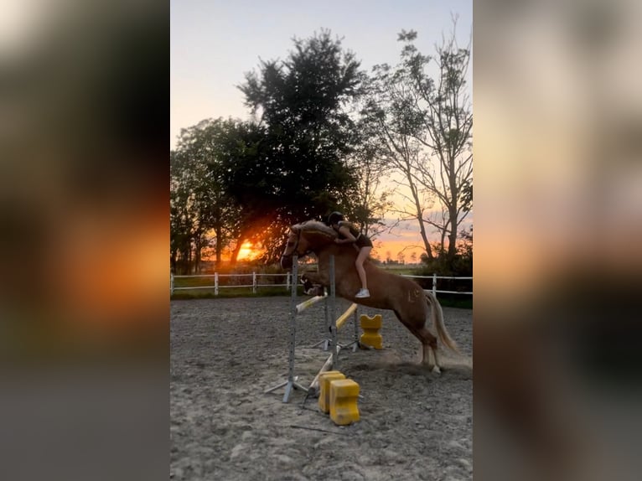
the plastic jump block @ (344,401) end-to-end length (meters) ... 0.5
